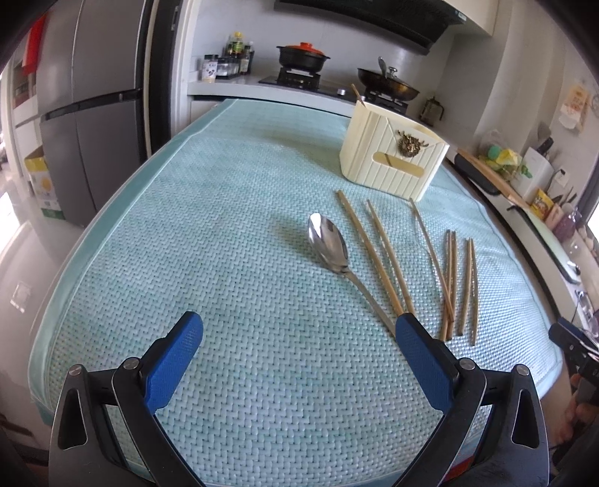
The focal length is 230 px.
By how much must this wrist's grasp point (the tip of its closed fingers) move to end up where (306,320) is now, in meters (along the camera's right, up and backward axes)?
(0.007, -0.024, -0.049)

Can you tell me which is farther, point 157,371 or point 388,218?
point 388,218

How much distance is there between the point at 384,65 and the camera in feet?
2.012

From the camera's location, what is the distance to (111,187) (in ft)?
2.712

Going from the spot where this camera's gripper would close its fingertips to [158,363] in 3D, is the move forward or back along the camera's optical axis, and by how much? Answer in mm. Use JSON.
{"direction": "back", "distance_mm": 66}

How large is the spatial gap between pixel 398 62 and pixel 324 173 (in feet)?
4.119

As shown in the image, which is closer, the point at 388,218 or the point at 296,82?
the point at 388,218

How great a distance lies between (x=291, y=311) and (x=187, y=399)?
0.107m

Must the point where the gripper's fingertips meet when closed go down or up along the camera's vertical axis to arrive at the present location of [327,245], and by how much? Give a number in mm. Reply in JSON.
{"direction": "up", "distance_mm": 38}

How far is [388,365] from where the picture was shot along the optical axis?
0.534ft

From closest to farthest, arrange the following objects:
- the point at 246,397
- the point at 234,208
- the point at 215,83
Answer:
the point at 246,397 < the point at 234,208 < the point at 215,83

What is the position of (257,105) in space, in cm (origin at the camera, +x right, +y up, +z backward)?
(-12.8, 46.0, -63.7)

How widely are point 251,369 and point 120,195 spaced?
0.893ft

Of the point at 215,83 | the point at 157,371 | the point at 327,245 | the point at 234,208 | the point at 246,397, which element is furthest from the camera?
the point at 215,83

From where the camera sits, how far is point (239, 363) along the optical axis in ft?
0.474

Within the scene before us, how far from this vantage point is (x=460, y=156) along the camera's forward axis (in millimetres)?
656

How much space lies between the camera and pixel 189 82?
0.610m

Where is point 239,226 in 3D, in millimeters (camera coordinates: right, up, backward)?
(-62, 23, -241)

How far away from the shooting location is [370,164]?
1.117ft

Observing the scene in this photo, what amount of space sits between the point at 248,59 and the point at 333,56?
0.473 metres

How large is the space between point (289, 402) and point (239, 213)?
0.655ft

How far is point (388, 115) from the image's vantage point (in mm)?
377

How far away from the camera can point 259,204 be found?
277mm

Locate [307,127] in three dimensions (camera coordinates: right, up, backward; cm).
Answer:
(2.6, 31.7, -54.9)

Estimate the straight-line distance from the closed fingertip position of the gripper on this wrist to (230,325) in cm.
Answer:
6.6

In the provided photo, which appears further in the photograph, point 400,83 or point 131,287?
point 400,83

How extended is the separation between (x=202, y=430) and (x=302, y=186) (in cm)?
31.1
